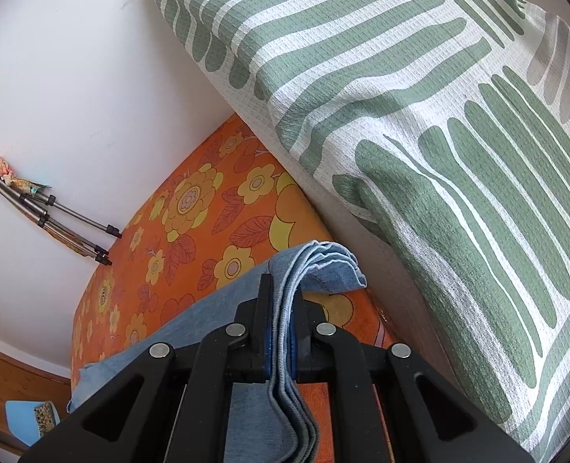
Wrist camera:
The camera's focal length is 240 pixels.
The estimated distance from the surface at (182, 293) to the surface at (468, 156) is 403 mm.
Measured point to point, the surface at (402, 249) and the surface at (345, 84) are 155 mm apart.
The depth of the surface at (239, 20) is 186 mm.
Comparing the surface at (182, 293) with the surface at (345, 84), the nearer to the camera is the surface at (345, 84).
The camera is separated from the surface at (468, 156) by 196 mm.
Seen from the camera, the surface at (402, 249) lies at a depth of 158 mm.
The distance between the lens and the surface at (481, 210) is 171 mm.
